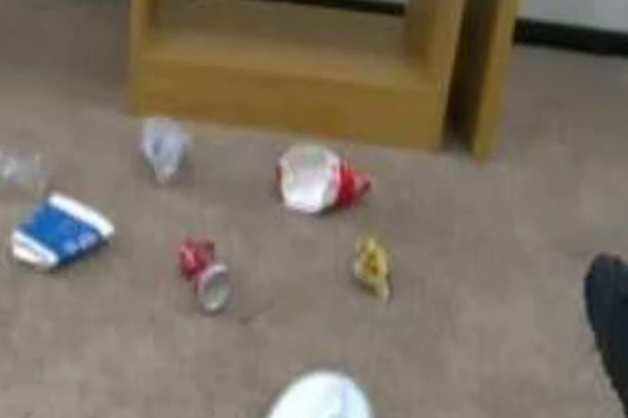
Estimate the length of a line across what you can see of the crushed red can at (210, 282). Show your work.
Physical span ≈ 10.6 cm
Edge pixels: (188, 238), (223, 308)
Span in pixels = √((223 − 188)² + (308 − 238)²) = 78 px
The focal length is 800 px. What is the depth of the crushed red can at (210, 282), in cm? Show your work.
Depth = focal length × physical span / span in pixels = 800 × 10.6 / 78 = 108.7 cm
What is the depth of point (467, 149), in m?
1.511
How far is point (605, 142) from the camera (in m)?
1.599
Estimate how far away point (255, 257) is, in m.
1.166
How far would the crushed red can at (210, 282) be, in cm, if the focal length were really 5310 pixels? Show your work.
Depth = focal length × physical span / span in pixels = 5310 × 10.6 / 78 = 721.6 cm
